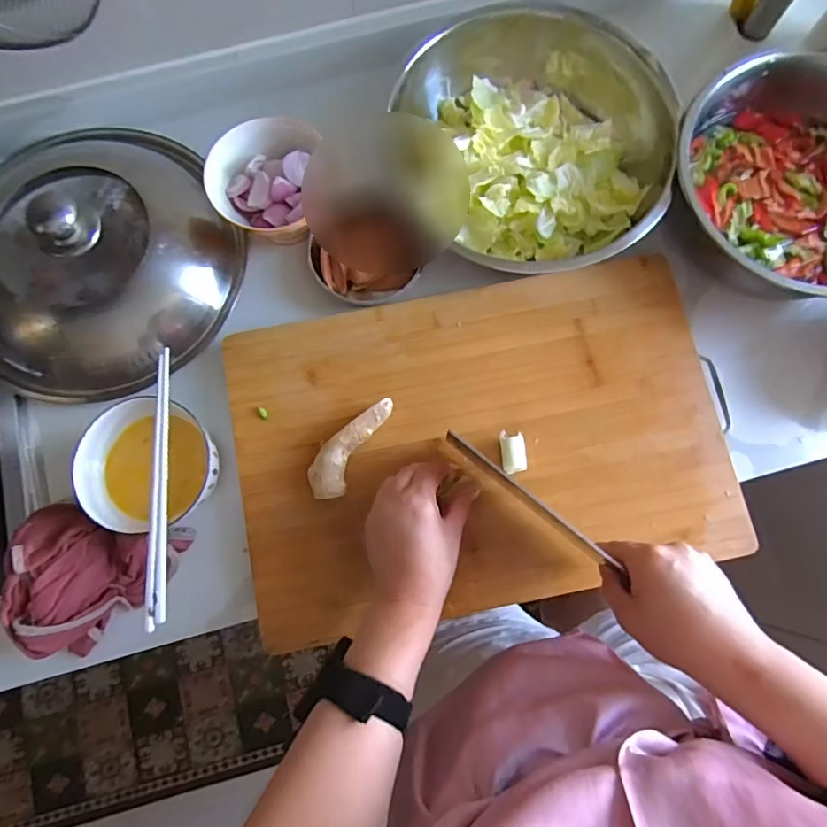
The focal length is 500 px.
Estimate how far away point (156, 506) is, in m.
0.442
